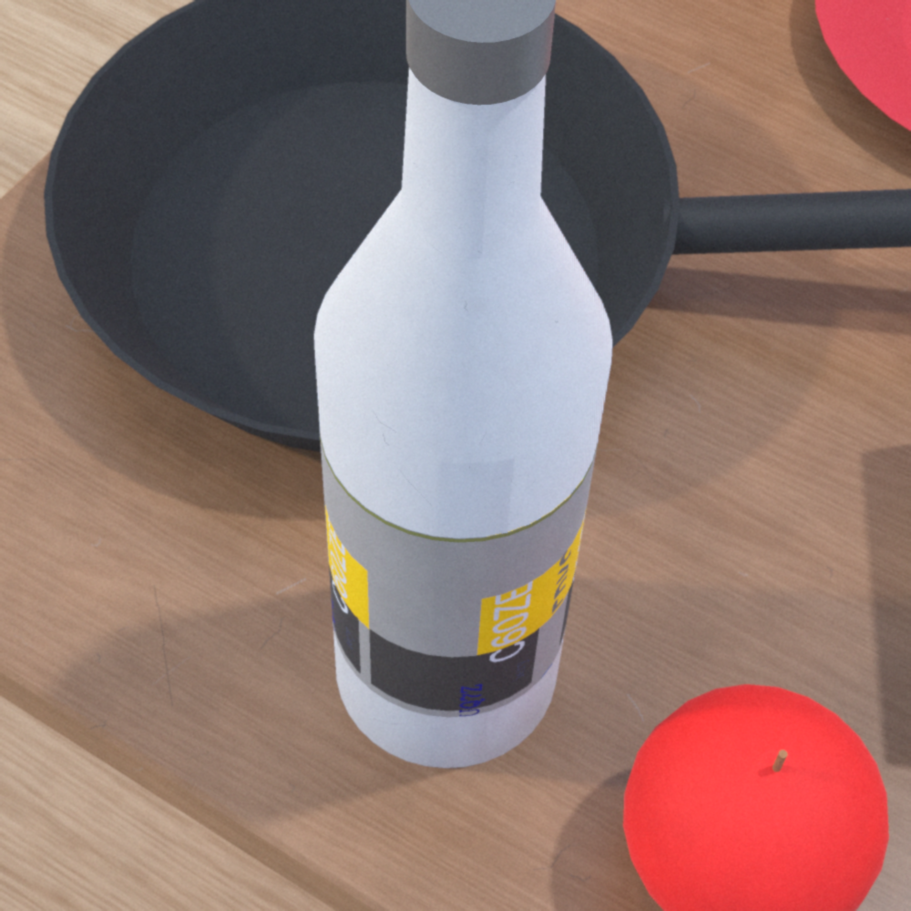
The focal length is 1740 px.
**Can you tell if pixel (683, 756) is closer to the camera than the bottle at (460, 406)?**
No.

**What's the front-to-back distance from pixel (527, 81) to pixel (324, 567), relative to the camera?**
266mm.

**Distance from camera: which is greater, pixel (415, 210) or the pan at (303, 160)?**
The pan at (303, 160).

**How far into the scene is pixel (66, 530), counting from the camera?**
625mm.

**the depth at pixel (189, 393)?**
619mm.

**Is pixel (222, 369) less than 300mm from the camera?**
No.

